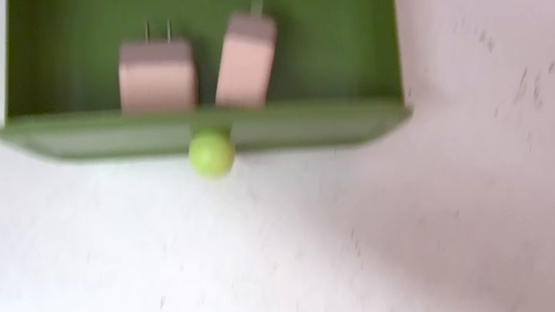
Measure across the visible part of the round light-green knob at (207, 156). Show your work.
True size ≈ 2.3 cm
Edge pixels: (191, 163), (233, 145)
Apparent size = sqrt((233 - 191)^2 + (163 - 145)^2) = 46 px
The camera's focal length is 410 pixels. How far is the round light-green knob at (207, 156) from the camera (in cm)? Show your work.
Depth = focal length * true size / apparent size = 410 * 2.3 / 46 = 20.5 cm
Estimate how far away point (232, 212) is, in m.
0.25
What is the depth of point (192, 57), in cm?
22.7
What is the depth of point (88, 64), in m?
0.25
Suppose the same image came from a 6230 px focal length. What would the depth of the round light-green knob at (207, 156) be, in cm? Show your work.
Depth = focal length * true size / apparent size = 6230 * 2.3 / 46 = 311.5 cm
